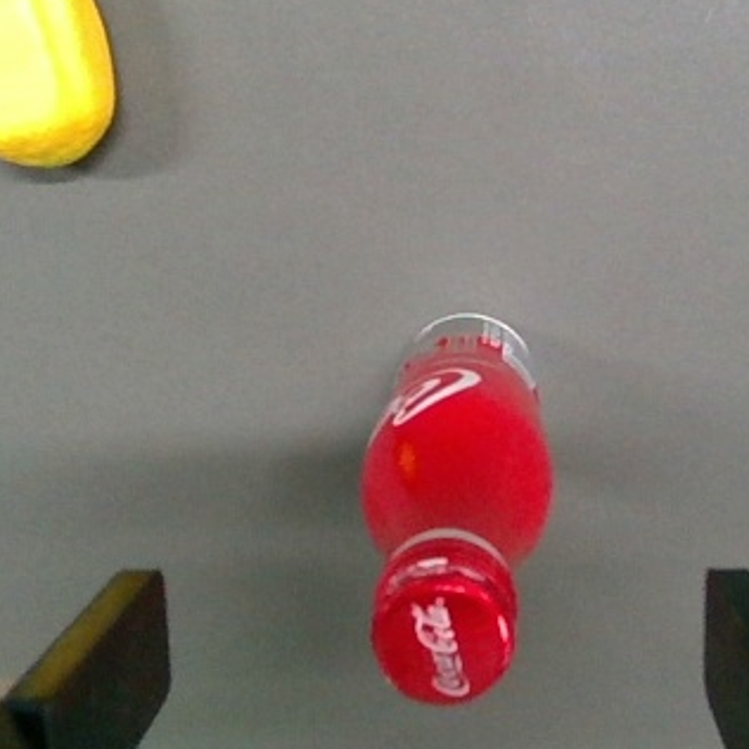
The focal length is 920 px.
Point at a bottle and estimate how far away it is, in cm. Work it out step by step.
Pixel: (458, 461)
Edge pixels: (363, 508), (548, 508)
Size in pixels = 548 - 363 = 185 px
Real size ≈ 4.5 cm
Depth = focal length × real size / size in pixels = 920 × 4.5 / 185 = 22.4 cm
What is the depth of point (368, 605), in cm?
36.1
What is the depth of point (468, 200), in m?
0.34
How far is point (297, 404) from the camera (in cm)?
34.8
